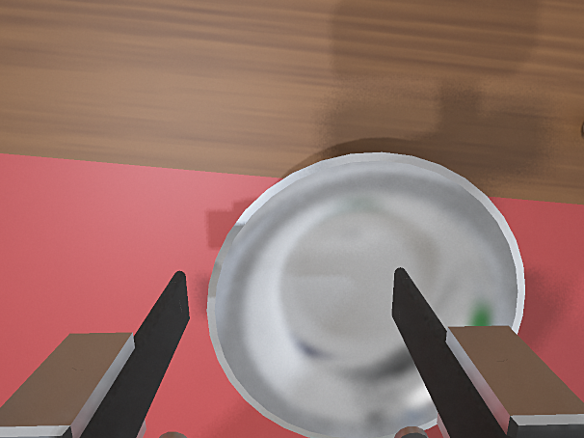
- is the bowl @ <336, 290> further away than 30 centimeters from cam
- no
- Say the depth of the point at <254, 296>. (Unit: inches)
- approximately 7.0 inches
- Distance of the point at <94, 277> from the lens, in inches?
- approximately 7.3 inches
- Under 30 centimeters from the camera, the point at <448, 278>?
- yes
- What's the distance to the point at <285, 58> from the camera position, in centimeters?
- approximately 16.3 centimeters
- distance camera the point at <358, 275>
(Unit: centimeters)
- approximately 18.3 centimeters
